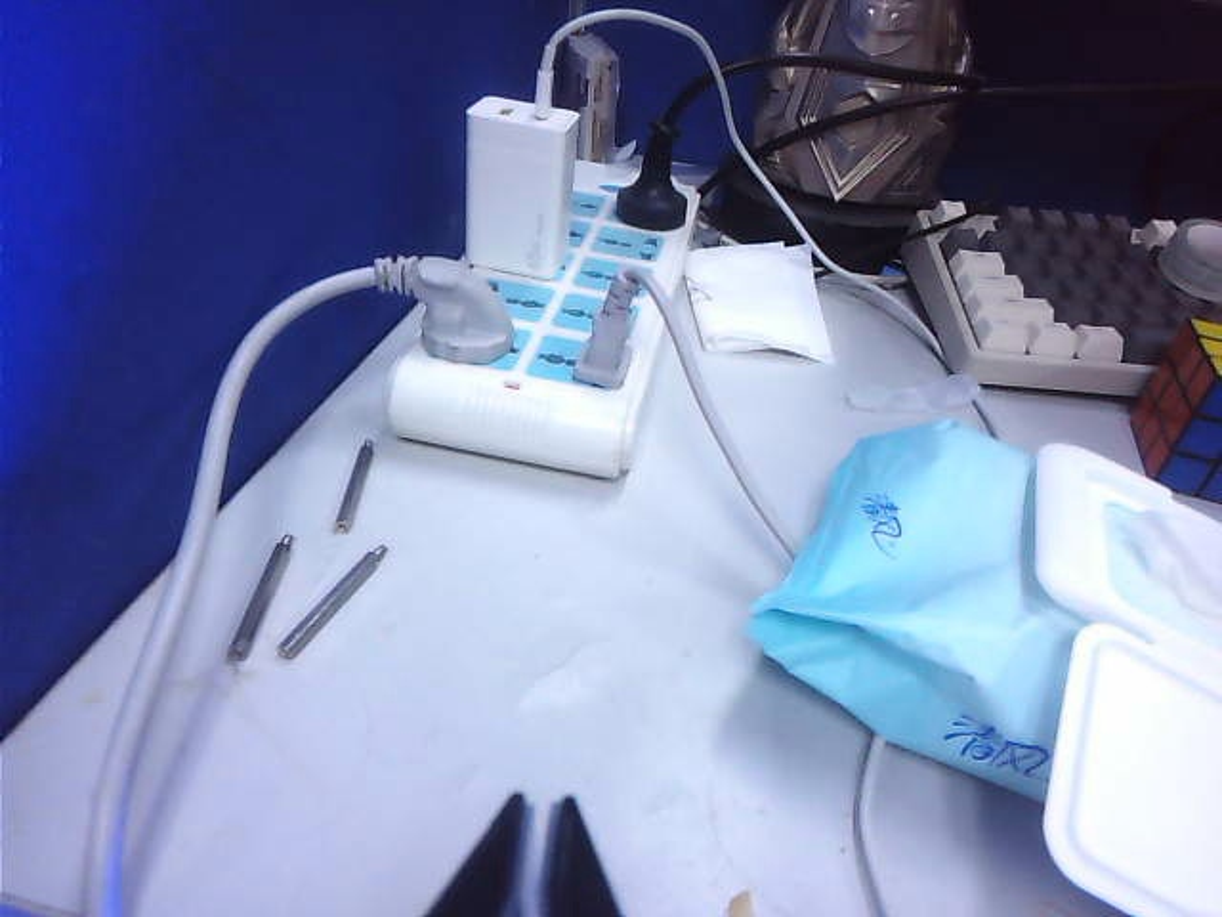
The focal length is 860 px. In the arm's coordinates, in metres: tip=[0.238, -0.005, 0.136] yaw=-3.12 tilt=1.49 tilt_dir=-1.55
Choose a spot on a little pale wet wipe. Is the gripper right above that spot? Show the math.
Little pale wet wipe: at (1169, 543)
Where the gripper would land: below the picture
Offset right in the picture ≈ 0.175 m
Offset up in the picture ≈ 0.146 m
Picture right, in the arm's axes = (cos(yaw), sin(yaw)) = (cos(-3.12), sin(-3.12)) = (-1.000, -0.022)
Picture up, in the arm's axes = (-sin(yaw), cos(yaw)) = (0.022, -1.000)
Move = offset right * picture right + offset up * picture up = 0.175 * (-1.000, -0.022) + 0.146 * (0.022, -1.000) = (-0.172, -0.150) m
Goal = tip + move = (0.238, -0.005) + (-0.172, -0.150) = (0.066, -0.155) m
Length of the move = sqrt((-0.172)^2 + (-0.150)^2) = 0.228 m
Lined up (within 0.02 m)? 0.228 >= 0.02, so no
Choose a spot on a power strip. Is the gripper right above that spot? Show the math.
Power strip: at (543, 354)
Where the gripper would land: below the picture
Offset right in the picture ≈ -0.022 m
Offset up in the picture ≈ 0.258 m
Picture right, in the arm's axes = (cos(yaw), sin(yaw)) = (cos(-3.12), sin(-3.12)) = (-1.000, -0.022)
Picture up, in the arm's axes = (-sin(yaw), cos(yaw)) = (0.022, -1.000)
Move = offset right * picture right + offset up * picture up = -0.022 * (-1.000, -0.022) + 0.258 * (0.022, -1.000) = (0.028, -0.258) m
Goal = tip + move = (0.238, -0.005) + (0.028, -0.258) = (0.266, -0.263) m
Length of the move = sqrt(0.028^2 + (-0.258)^2) = 0.260 m
Lined up (within 0.02 m)? 0.260 >= 0.02, so no
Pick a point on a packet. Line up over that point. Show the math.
Packet: at (917, 612)
Where the gripper would land: below the picture
Offset right in the picture ≈ 0.091 m
Offset up in the picture ≈ 0.114 m
Picture right, in the arm's axes = (cos(yaw), sin(yaw)) = (cos(-3.12), sin(-3.12)) = (-1.000, -0.022)
Picture up, in the arm's axes = (-sin(yaw), cos(yaw)) = (0.022, -1.000)
Move = offset right * picture right + offset up * picture up = 0.091 * (-1.000, -0.022) + 0.114 * (0.022, -1.000) = (-0.088, -0.116) m
Goal = tip + move = (0.238, -0.005) + (-0.088, -0.116) = (0.150, -0.121) m
Length of the move = sqrt((-0.088)^2 + (-0.116)^2) = 0.146 m
Lined up to begin with (within 0.02 m)? 0.146 >= 0.02, so no
